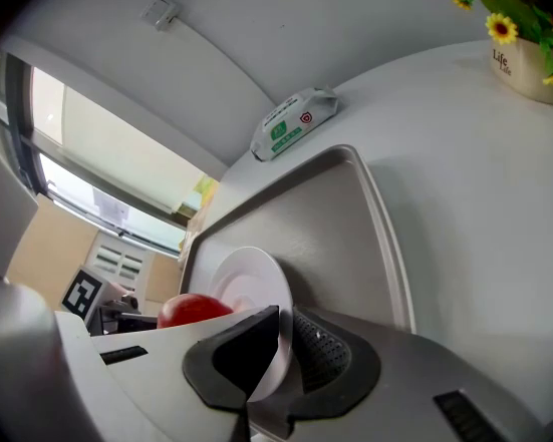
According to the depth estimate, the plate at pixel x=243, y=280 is 14.9 cm from the camera.
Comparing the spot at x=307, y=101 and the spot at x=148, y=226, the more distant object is the spot at x=148, y=226.
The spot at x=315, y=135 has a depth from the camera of 23.8 cm.
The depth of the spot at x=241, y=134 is 49.1 cm.
